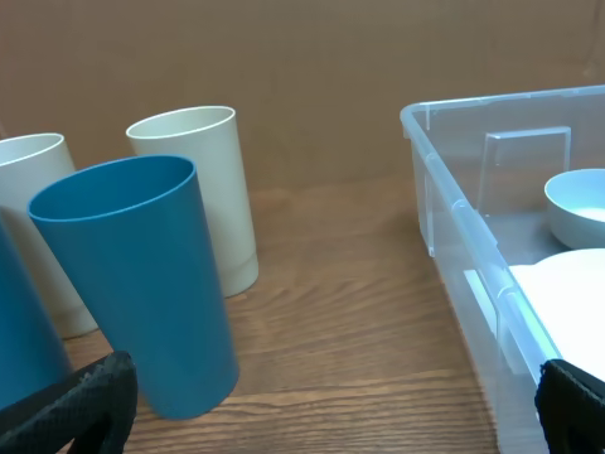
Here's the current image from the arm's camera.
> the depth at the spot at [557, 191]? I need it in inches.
Approximately 15.6 in.
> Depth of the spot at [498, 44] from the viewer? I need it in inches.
Approximately 20.4 in.
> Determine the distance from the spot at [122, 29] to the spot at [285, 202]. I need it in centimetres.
Approximately 29.2 cm.
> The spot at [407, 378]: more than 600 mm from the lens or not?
No.
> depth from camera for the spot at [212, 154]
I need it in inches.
Approximately 13.2 in.
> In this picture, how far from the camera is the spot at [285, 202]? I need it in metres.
Approximately 0.578 m.
